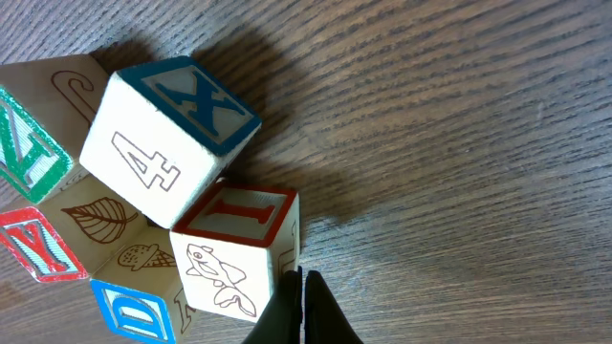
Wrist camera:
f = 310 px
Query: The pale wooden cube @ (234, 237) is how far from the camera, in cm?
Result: approximately 8.3cm
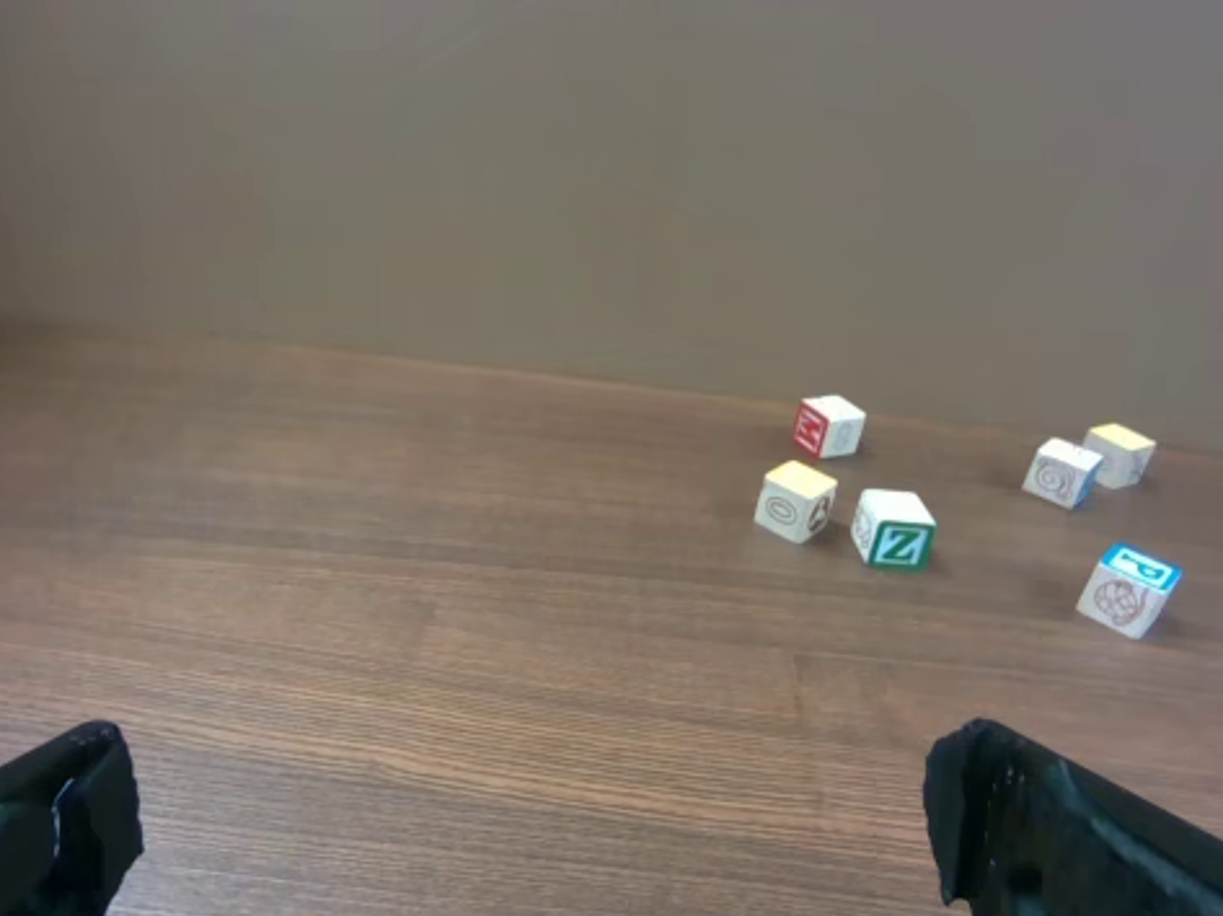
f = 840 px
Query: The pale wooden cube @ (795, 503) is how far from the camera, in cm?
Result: approximately 45.1cm
